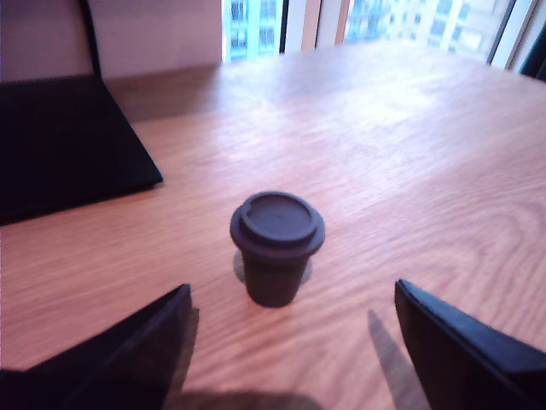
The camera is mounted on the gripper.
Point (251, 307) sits 16.3 cm from the camera.
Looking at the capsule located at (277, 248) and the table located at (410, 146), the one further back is the table.
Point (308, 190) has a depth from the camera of 23.6 cm.
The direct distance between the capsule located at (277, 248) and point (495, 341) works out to 7.0 cm.
